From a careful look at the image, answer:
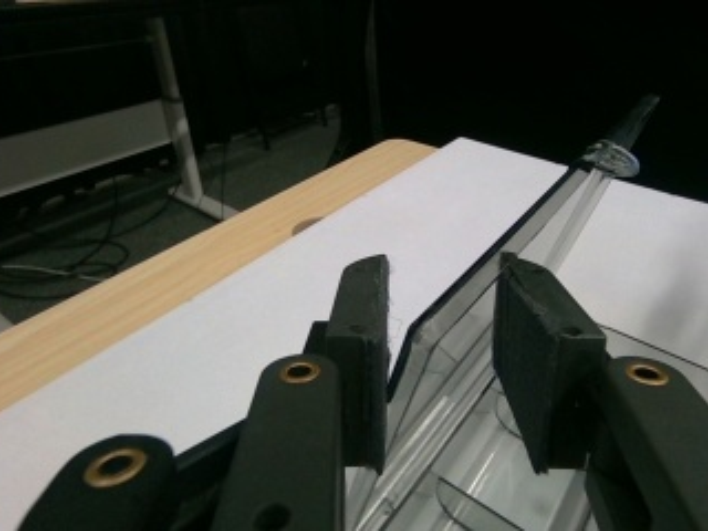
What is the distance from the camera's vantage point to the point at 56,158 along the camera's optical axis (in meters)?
1.501

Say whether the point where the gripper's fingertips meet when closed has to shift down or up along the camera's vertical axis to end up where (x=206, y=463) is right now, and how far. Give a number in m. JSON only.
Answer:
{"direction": "down", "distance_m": 0.018}

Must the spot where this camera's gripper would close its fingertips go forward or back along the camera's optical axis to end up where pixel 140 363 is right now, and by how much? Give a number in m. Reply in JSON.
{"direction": "forward", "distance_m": 0.192}

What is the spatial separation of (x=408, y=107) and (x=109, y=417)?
1.224m

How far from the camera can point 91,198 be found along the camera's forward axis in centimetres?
191.5

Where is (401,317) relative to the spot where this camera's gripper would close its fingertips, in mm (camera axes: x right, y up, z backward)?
(13, -28, -218)

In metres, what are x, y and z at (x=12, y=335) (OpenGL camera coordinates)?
(-0.238, -0.049, -0.359)

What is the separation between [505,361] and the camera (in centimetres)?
9.1

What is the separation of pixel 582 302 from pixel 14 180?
160.2 centimetres

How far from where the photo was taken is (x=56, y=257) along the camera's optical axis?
1.606 m

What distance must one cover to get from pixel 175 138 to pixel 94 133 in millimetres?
246

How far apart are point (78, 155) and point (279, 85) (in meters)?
1.117

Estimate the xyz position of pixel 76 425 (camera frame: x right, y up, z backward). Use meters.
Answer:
(-0.146, -0.085, -0.269)

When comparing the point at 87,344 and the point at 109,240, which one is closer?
the point at 87,344

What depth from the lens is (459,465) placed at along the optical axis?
0.778 ft

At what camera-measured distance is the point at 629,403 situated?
5.9 cm

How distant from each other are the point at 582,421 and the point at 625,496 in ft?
0.042

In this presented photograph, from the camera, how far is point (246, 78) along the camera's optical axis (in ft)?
7.374

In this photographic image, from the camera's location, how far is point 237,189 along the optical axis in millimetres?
1975

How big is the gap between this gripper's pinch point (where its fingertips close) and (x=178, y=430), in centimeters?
20.5

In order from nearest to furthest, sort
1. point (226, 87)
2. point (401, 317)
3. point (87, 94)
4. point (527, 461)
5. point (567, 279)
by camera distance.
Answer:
point (527, 461)
point (401, 317)
point (567, 279)
point (87, 94)
point (226, 87)

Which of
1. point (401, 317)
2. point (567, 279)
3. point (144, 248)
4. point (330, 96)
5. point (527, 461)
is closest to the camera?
point (527, 461)

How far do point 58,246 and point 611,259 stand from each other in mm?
1734

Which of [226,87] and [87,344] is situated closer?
[87,344]

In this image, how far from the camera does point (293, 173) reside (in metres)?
2.086

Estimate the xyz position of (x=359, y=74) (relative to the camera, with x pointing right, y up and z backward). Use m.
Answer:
(0.020, 0.581, -1.460)

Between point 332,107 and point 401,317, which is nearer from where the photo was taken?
point 401,317
